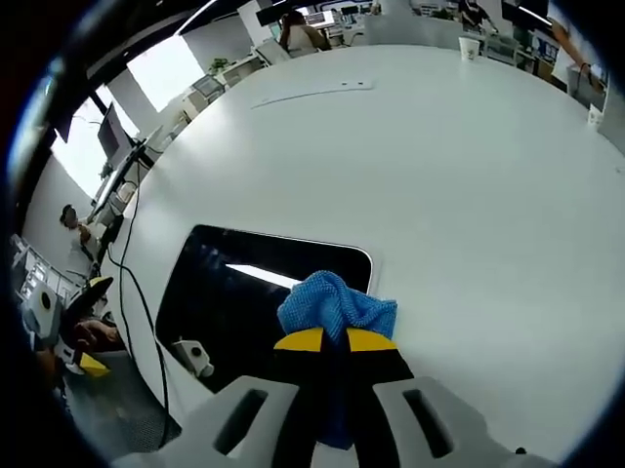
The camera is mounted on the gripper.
- Now determine: the bunched blue cleaning cloth seen at 335,306 or the point at 245,93, which is farther from the camera? Tell me briefly.
- My answer is the point at 245,93.
- Now determine: the point at 232,280 or the point at 153,208, which is farther from the camera? Tell me briefly.
- The point at 153,208 sits farther back.
- What is the distance between the camera and the point at 264,265 (millimetres)? Tell me briefly.
- About 170 millimeters.
- Calculate the distance from the bunched blue cleaning cloth seen at 335,306 to the point at 402,100. (Unit: millimetres) Tell me briefly.
- Around 322 millimeters, point to point.
- In terms of depth, which comes first from the camera: the point at 402,100 or the point at 473,292? Tell me briefly.
- That would be the point at 473,292.
- Tell me how far it is between the point at 264,265 and the point at 232,280. (Unit: millimetres) Tell me briefly.
- 35 millimeters
- Could you work out the distance between the point at 245,93 and the point at 433,91 (millimetres)? Tell me briefly.
- 610 millimeters
